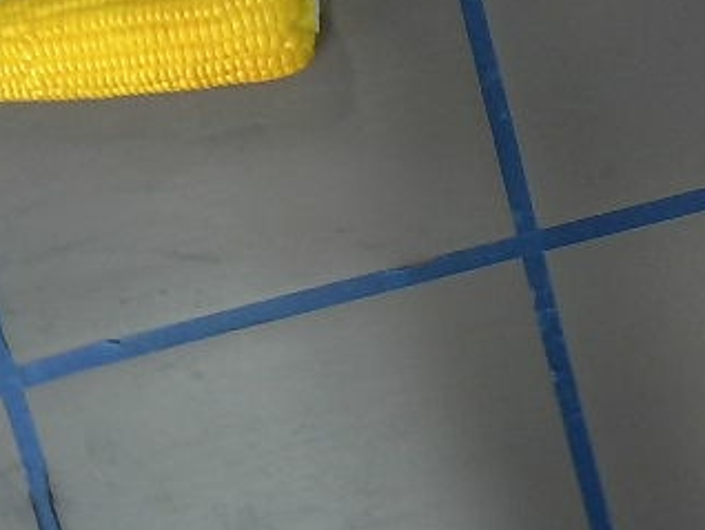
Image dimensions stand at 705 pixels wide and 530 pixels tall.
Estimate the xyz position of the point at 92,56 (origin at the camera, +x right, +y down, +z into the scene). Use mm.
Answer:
(-103, -82, 402)

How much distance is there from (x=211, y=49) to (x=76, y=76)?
5.6 centimetres

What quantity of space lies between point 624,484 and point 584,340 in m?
0.068

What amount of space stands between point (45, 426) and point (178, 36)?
18.6 cm

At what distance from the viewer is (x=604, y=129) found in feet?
1.457

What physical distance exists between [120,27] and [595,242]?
0.220 m

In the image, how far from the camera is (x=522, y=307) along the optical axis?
0.453 metres

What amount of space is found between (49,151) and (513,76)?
0.672 feet

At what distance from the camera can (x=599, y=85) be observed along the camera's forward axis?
44.2cm

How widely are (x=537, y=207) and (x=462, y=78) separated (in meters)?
0.065

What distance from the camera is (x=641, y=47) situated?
0.440 metres

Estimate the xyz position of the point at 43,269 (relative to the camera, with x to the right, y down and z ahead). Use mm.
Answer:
(-136, 2, 453)

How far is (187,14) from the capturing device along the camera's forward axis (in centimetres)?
39.7

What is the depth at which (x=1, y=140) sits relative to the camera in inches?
17.63

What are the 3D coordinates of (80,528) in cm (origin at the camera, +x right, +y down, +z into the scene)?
(-12.2, 11.9, 46.6)

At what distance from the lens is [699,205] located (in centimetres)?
44.8

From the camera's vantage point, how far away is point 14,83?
41.1 cm

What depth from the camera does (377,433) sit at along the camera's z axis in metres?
0.460
